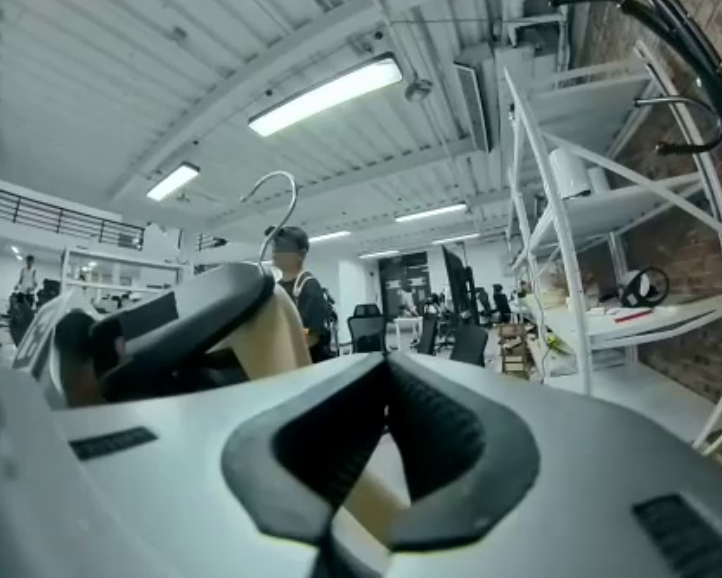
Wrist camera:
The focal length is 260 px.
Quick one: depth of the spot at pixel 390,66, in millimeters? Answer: 1144
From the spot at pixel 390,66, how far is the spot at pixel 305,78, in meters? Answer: 0.845
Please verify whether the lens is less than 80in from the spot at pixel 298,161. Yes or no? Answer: No.
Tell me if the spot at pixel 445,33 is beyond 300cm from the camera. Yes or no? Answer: No.
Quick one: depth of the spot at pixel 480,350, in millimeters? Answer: 1464
